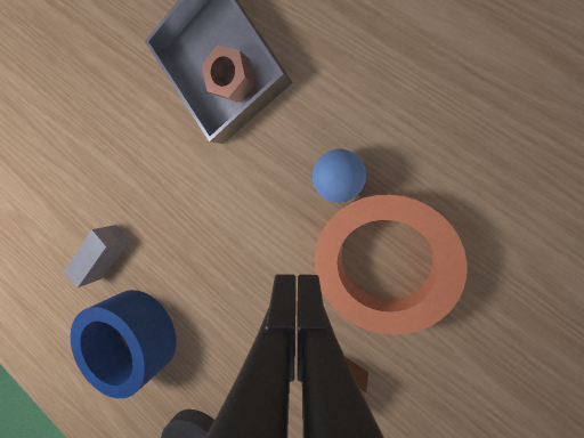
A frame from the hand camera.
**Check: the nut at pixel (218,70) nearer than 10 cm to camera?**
nope

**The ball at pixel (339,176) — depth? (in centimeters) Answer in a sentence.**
It's roughly 21.1 cm from the lens.

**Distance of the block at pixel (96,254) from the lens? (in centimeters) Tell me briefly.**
32.1 cm, roughly.

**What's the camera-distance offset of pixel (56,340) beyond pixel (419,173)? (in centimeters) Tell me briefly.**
Close to 18.5 cm.

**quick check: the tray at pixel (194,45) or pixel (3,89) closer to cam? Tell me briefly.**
Looks like the tray at pixel (194,45).

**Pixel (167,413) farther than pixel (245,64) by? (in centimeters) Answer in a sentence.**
Pixel (167,413) is farther by 12.1 cm.

